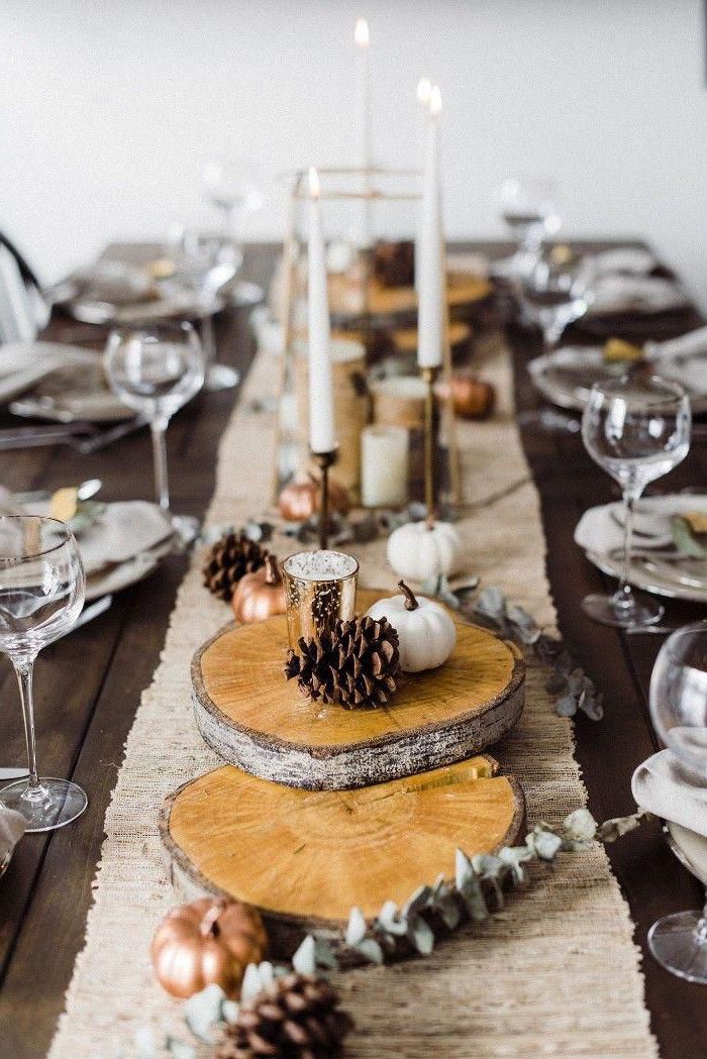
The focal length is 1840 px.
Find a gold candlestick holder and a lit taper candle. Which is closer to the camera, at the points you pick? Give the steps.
Gold candlestick holder: at (429, 437), depth ≈ 169.7 cm
Lit taper candle: at (318, 331), depth ≈ 153.9 cm
Depths: 153.9 < 169.7
Closer to the camera: lit taper candle
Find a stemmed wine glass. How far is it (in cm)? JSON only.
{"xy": [633, 459], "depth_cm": 156.5}
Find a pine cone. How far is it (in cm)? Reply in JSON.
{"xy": [348, 664], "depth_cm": 132.8}
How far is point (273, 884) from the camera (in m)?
1.205
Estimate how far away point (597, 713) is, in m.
1.418
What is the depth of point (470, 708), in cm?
134.0
